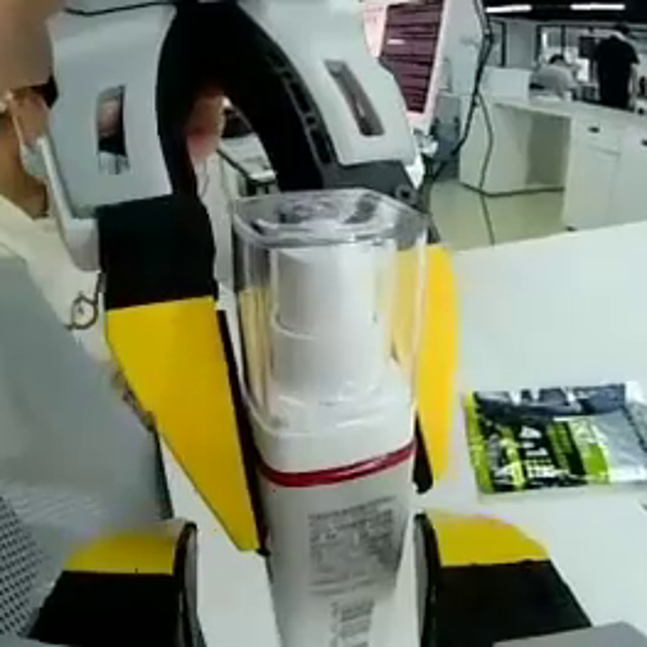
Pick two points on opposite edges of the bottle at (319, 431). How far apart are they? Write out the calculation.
Physical size ≈ 2.7 cm
Opposite edges: (252, 431), (414, 431)
Apparent size = 414 - 252 = 162 px
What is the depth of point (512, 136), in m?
3.439
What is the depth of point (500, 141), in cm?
346.1
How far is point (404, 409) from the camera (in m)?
0.084
